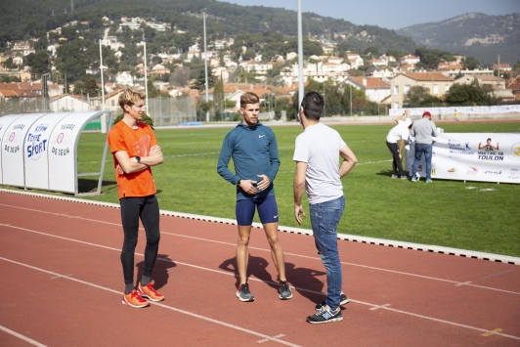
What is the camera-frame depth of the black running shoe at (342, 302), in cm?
688.3
